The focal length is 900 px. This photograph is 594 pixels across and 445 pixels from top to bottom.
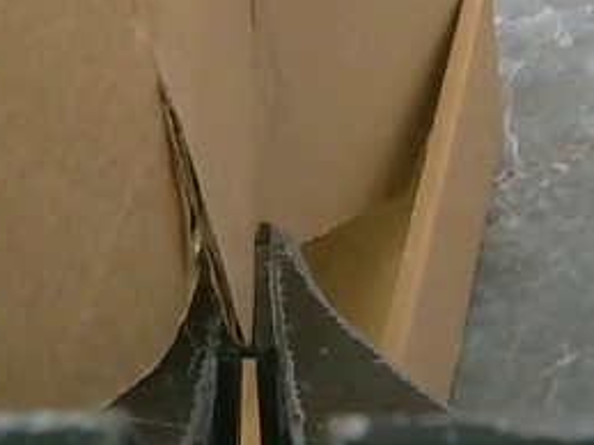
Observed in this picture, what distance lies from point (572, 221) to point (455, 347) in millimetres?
56

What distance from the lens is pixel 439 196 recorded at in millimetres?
203

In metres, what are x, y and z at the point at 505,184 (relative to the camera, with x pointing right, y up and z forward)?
(0.063, 0.012, 0.273)

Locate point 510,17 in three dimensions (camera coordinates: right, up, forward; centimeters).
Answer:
(7.3, 7.0, 30.4)

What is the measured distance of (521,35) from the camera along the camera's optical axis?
0.981 ft

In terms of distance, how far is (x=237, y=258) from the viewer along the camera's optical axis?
0.426ft

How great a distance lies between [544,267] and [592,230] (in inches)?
0.69

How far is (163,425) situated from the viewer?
78 mm

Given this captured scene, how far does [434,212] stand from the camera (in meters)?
0.201

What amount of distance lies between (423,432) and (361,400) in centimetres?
4.9

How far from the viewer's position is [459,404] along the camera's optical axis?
0.243m

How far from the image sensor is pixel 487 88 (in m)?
0.237

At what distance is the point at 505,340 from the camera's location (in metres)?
0.248
